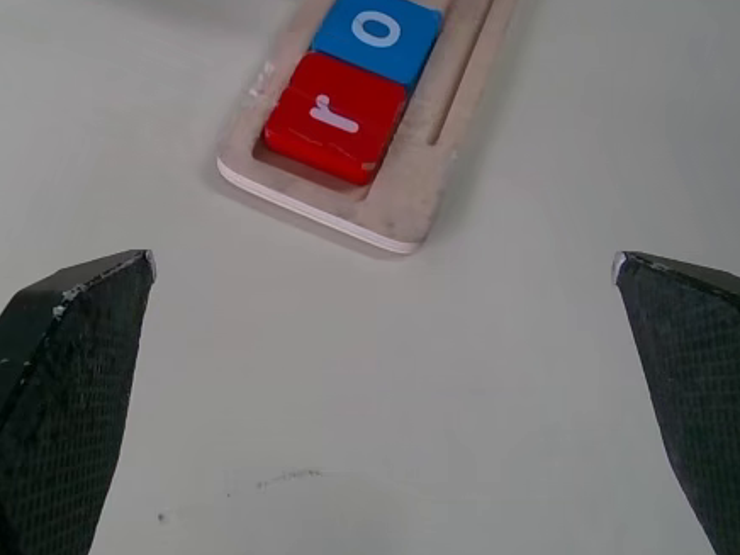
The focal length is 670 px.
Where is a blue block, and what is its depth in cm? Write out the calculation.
Position in the image: (374, 28)
Opposite edges: (329, 11), (428, 53)
Apparent span = √((428 − 329)² + (53 − 11)²) = 108 px
Actual span ≈ 3.2 cm
Distance from the camera = focal length × actual span ÷ apparent span = 670 × 3.2 ÷ 108 = 19.9 cm
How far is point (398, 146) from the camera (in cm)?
18.6
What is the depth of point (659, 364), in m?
0.089
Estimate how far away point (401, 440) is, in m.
0.154
